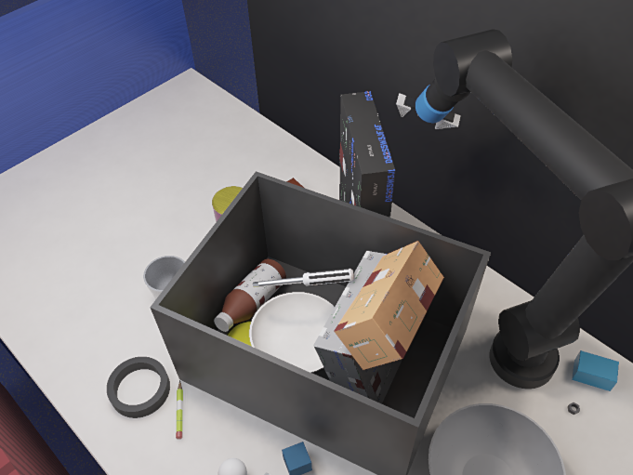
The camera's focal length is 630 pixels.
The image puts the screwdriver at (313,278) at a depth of 97.4 cm.
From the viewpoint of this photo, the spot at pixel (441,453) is 94.2 cm away.
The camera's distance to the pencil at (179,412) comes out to 100.5 cm.
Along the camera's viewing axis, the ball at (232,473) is 90.9 cm out.
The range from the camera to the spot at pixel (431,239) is 96.0 cm.
